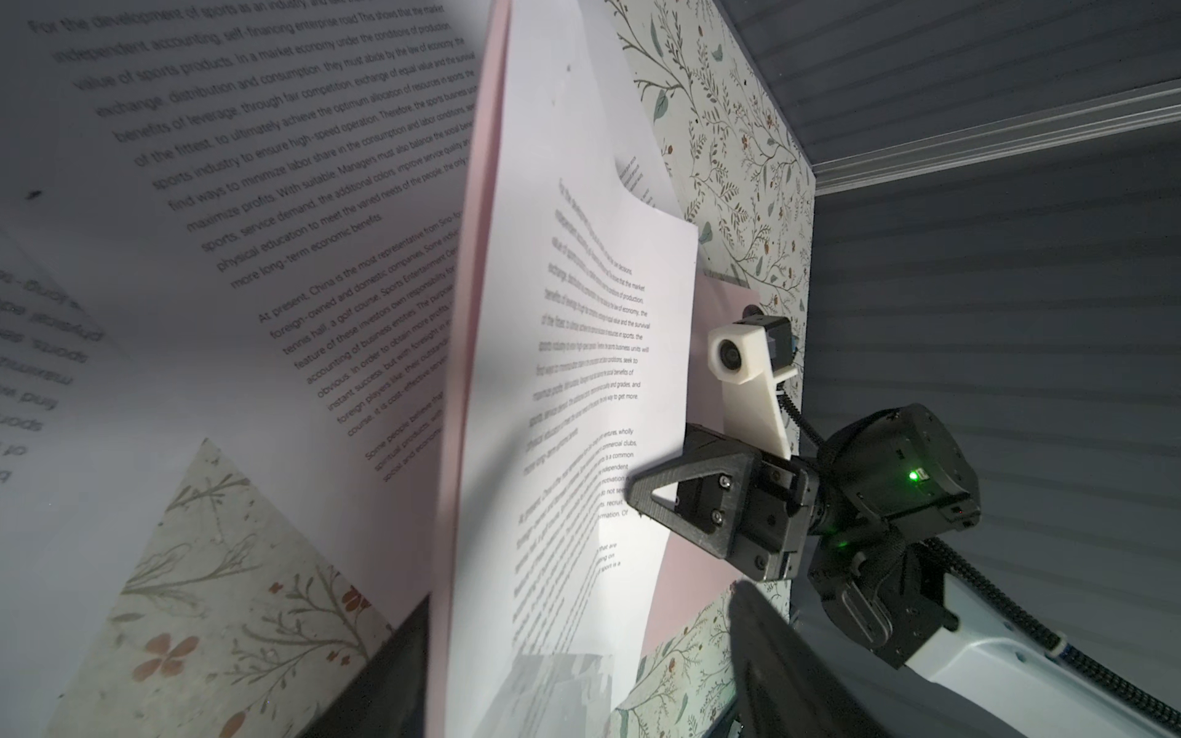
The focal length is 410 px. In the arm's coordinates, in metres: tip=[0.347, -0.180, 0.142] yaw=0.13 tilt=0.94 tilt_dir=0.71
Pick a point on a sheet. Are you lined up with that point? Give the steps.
Sheet: at (543, 467)
Spot straight below the gripper: (514, 571)
Error right in the image ≈ 0.017 m
Error up in the image ≈ 0.022 m
Image right, in the arm's axes = (cos(yaw), sin(yaw)) = (cos(0.13), sin(0.13)) = (0.992, 0.130)
Image up, in the arm's axes = (-sin(yaw), cos(yaw)) = (-0.130, 0.992)
Move = error right * image right + error up * image up = 0.017 * (0.992, 0.130) + 0.022 * (-0.130, 0.992) = (0.014, 0.024) m
New position = tip + move = (0.347, -0.180) + (0.014, 0.024) = (0.361, -0.156) m
Distance to move = sqrt(0.014^2 + 0.024^2) = 0.028 m
Lined up (within 0.02 m)? 0.028 >= 0.02, so no
